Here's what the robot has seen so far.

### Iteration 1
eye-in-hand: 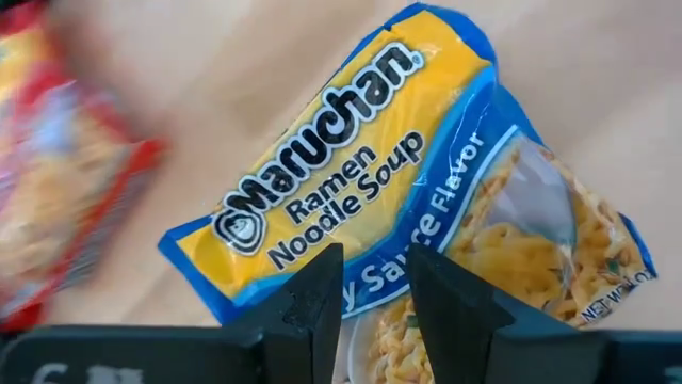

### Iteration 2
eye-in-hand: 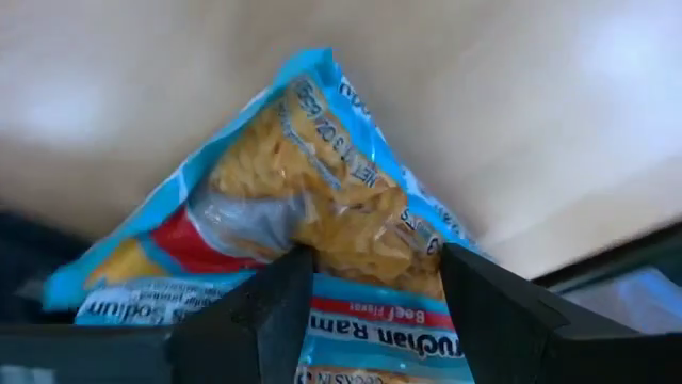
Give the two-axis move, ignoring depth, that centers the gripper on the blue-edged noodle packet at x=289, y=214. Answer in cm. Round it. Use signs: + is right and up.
[-3, 1]


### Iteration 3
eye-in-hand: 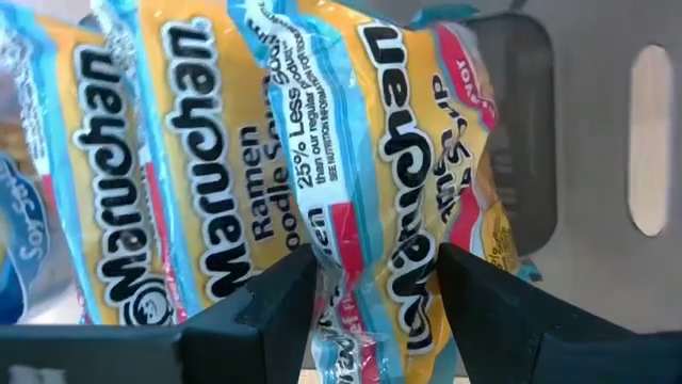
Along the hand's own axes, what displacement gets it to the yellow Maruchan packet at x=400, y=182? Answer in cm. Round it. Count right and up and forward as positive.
[0, 3, -1]


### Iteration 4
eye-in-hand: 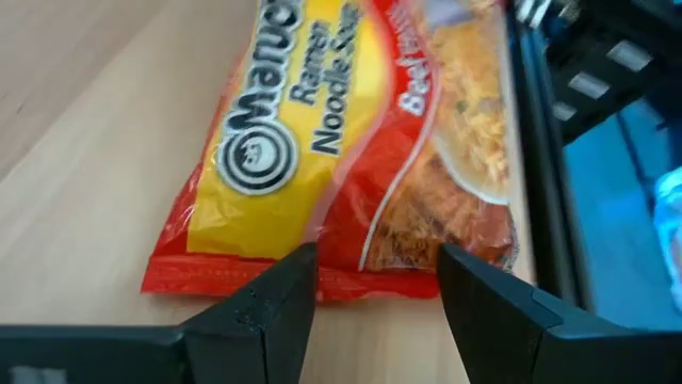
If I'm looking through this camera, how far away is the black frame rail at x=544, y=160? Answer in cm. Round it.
19

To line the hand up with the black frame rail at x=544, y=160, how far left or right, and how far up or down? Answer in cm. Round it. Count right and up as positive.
[10, 1]

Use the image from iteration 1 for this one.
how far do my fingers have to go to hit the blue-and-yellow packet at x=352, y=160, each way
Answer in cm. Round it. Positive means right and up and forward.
[-1, 3, 2]

